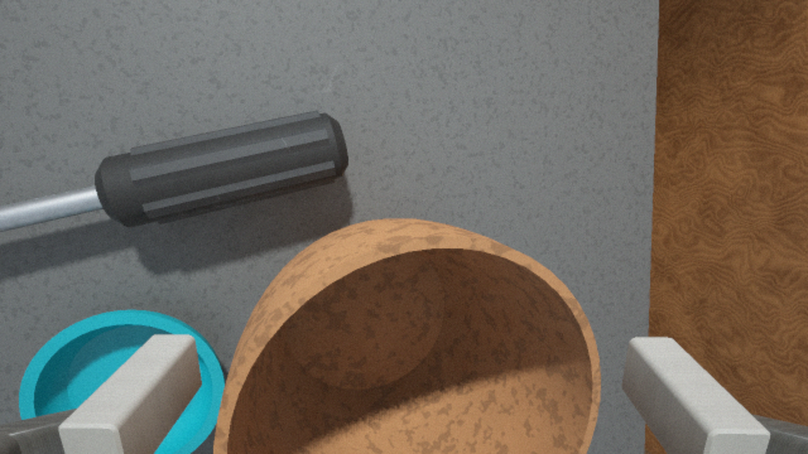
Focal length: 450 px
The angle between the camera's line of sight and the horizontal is 70°.
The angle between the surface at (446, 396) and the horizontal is 72°.
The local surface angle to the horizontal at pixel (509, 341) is 80°.
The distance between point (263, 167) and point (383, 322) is 2.8 inches.
